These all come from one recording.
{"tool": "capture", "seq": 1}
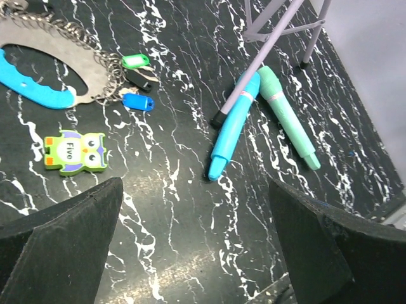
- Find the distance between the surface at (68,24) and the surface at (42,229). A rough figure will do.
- About 40 cm
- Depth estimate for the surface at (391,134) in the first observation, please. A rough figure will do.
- About 70 cm
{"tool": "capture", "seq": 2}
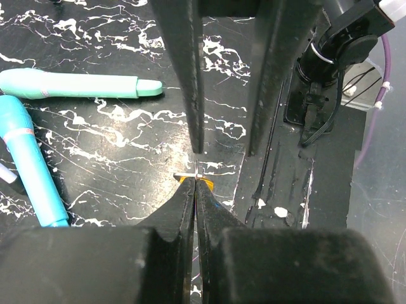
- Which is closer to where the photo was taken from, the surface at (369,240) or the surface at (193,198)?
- The surface at (193,198)
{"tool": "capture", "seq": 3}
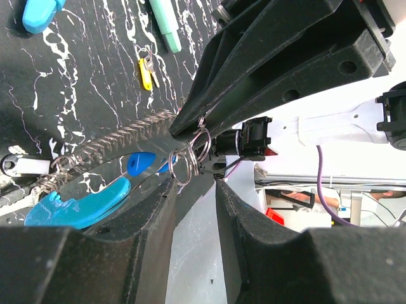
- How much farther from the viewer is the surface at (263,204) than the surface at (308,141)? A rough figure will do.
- About 52 cm
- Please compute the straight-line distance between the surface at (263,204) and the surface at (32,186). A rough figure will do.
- About 86 cm
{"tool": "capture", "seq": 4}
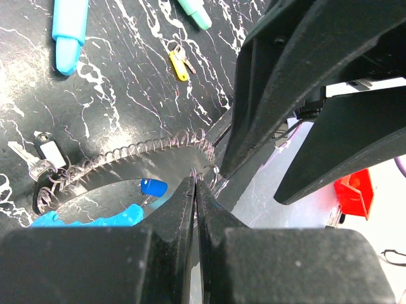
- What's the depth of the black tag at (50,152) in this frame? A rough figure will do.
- About 27 cm
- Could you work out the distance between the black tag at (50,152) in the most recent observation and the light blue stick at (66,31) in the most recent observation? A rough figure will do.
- About 13 cm
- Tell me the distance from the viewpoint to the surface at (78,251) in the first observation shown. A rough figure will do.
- About 10 cm
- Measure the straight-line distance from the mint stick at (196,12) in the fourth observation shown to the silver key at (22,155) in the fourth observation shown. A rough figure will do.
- About 32 cm
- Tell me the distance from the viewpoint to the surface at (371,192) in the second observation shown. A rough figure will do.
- About 33 cm
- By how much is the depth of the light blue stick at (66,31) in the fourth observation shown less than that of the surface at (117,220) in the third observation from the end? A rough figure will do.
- 8 cm
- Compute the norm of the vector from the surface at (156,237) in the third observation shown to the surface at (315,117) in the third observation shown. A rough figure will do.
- About 44 cm
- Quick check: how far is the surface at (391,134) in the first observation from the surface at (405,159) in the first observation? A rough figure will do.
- About 8 cm
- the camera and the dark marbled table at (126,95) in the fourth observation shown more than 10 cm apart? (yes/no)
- Yes
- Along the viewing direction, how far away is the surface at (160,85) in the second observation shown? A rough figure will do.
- About 37 cm
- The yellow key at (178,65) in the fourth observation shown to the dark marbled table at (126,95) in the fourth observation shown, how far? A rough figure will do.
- About 10 cm
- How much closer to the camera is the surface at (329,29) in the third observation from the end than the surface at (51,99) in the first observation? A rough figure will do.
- 5 cm
